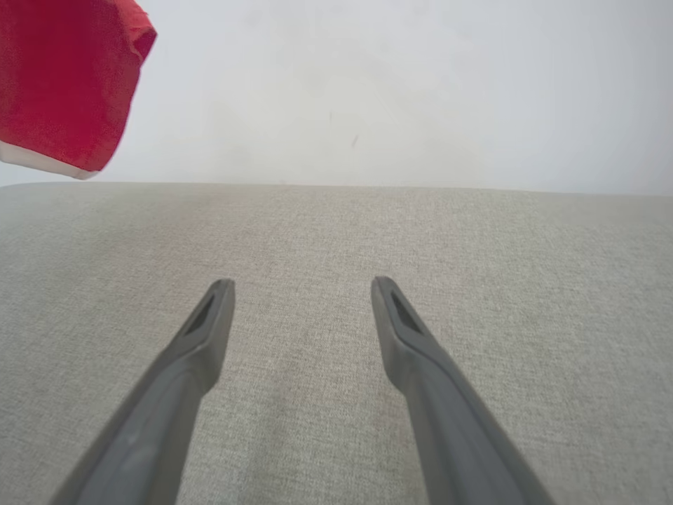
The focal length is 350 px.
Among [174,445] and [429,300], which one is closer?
[174,445]

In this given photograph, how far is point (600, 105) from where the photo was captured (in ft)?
1.390

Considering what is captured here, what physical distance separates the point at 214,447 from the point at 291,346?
60 mm

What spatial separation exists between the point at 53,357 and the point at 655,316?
0.339 metres

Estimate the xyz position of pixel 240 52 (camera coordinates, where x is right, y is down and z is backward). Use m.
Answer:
(-0.130, -0.271, -0.474)

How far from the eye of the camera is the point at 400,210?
311 mm

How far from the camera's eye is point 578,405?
147 mm

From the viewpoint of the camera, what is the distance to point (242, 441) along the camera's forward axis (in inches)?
5.51

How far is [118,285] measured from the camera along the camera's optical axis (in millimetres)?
229

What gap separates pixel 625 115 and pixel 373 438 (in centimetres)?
49.5

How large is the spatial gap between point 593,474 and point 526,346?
61 millimetres

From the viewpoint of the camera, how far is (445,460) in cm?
6.0

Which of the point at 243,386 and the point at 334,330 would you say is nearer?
the point at 243,386

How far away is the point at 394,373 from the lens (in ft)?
0.282

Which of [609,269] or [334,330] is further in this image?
[609,269]

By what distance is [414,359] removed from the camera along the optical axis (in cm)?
7.9

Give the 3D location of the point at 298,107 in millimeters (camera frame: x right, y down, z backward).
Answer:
(-55, -204, -496)

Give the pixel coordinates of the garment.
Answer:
[34, 83]
